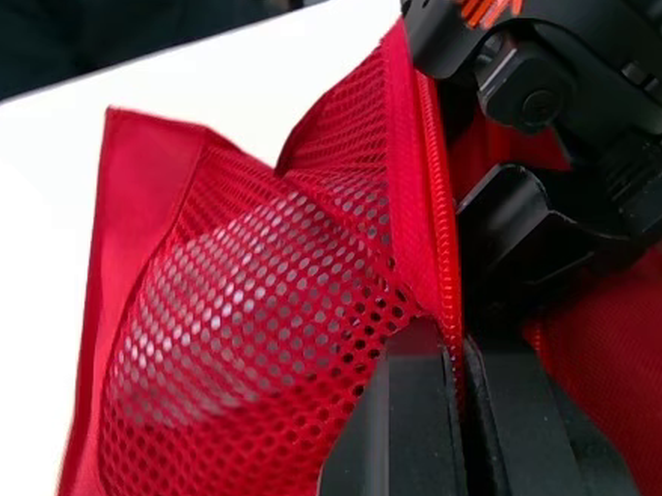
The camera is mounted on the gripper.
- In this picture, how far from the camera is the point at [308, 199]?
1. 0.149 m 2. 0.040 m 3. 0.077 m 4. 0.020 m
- 1. 0.149 m
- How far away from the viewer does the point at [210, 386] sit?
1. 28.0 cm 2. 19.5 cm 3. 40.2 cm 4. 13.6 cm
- 4. 13.6 cm
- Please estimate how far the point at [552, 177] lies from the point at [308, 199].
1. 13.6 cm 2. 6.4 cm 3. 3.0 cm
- 2. 6.4 cm
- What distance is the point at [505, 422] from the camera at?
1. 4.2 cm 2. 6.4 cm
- 2. 6.4 cm
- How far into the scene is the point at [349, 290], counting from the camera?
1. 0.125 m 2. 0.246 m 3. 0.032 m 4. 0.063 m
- 1. 0.125 m
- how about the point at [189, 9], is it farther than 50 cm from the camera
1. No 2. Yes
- 2. Yes
